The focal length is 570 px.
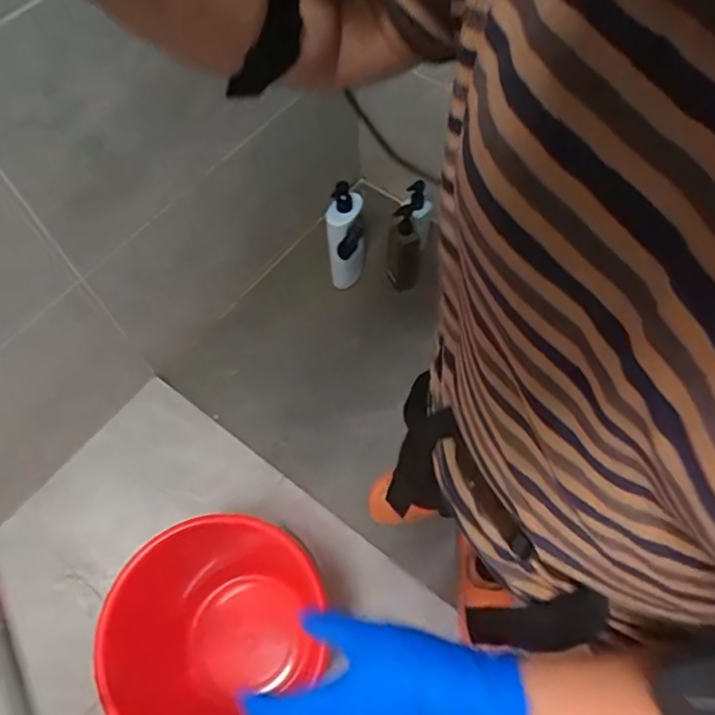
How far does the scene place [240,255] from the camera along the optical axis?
4.547 ft

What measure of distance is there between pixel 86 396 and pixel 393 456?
67.3cm

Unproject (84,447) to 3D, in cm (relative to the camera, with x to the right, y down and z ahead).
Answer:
(-59.7, 19.7, 124.5)

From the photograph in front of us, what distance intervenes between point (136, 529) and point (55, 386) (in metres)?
0.331

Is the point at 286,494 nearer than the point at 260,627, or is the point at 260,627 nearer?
the point at 260,627

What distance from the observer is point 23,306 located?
966 mm

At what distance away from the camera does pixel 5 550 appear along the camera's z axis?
1.081 m

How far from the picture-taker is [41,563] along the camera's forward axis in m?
1.094

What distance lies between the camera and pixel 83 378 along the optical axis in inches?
46.25

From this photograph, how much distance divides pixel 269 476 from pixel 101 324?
46.3 cm

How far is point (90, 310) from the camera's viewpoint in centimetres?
109.3

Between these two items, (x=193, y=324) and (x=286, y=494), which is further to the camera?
(x=193, y=324)

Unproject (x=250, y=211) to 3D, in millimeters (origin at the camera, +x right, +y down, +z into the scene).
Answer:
(-250, -343, 1331)

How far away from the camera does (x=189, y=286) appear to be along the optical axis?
1.292m

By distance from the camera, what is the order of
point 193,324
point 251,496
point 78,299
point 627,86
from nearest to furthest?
1. point 627,86
2. point 78,299
3. point 251,496
4. point 193,324

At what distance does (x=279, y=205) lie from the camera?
1.407 m

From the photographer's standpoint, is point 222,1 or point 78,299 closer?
point 222,1

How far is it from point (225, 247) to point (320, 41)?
108.0 cm

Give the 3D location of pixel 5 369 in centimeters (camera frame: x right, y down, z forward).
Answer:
(-62.3, 2.2, 100.4)

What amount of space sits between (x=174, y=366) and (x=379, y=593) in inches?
27.22

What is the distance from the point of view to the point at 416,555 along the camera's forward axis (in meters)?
1.153

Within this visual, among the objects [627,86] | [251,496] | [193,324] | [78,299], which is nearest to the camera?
[627,86]

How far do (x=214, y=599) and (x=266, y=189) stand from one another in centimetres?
88.9
